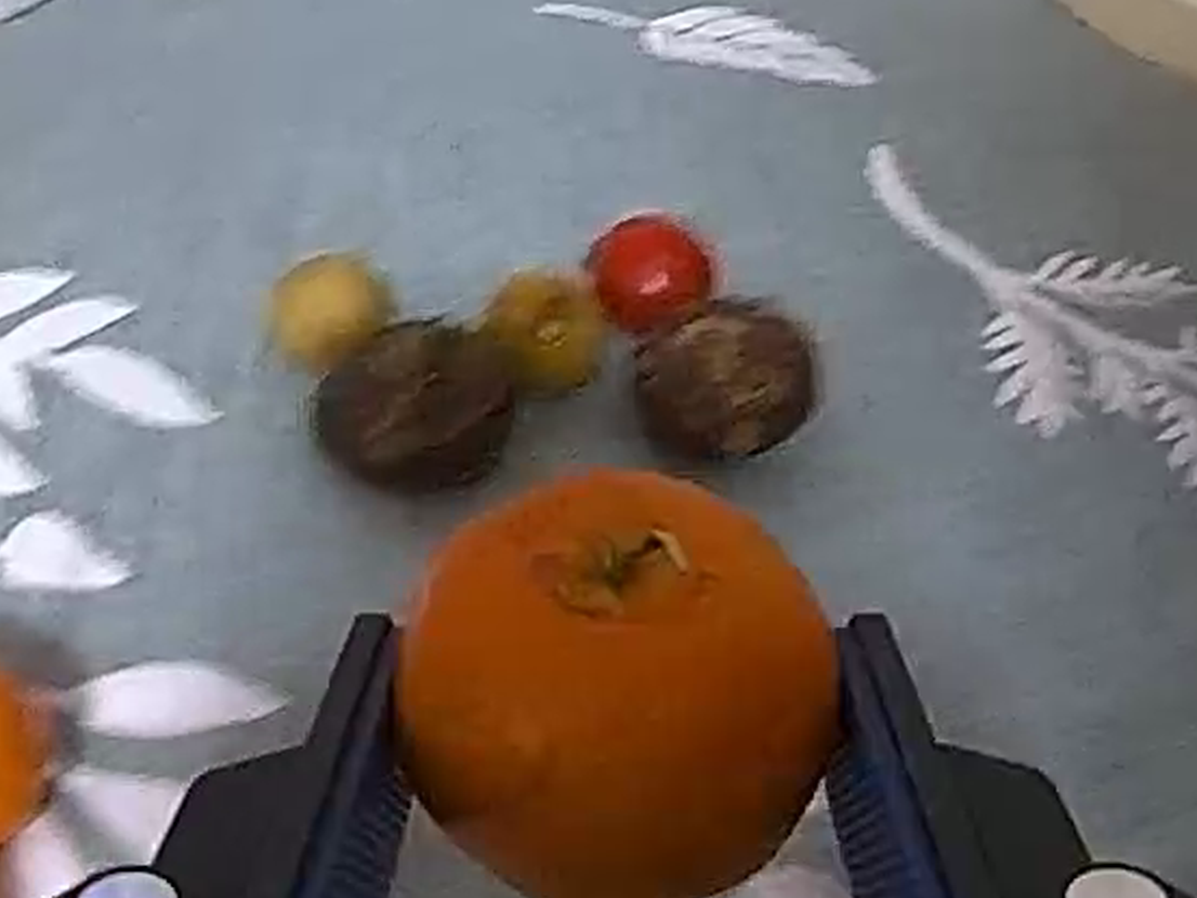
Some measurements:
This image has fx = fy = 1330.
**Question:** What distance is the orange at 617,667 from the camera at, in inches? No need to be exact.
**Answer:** About 4 in.

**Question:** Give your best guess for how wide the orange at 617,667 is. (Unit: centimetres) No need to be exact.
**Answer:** About 4 cm.

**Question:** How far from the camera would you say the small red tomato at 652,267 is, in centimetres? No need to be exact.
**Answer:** About 30 cm.

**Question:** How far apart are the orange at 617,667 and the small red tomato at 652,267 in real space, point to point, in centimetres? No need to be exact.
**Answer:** About 21 cm.

